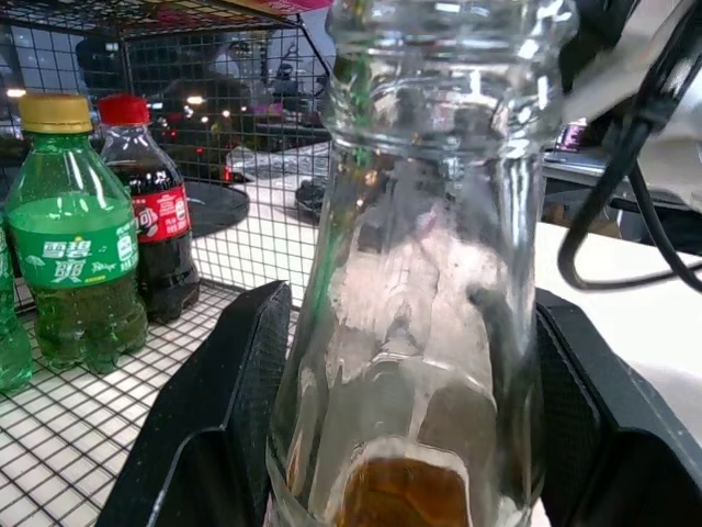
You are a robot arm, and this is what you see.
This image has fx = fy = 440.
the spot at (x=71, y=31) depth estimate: 342 millimetres
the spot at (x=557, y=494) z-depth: 71 millimetres
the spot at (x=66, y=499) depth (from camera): 182 millimetres
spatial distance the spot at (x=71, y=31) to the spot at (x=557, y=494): 436 millimetres
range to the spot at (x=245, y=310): 82 millimetres
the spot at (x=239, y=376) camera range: 68 millimetres
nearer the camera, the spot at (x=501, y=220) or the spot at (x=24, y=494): The spot at (x=501, y=220)
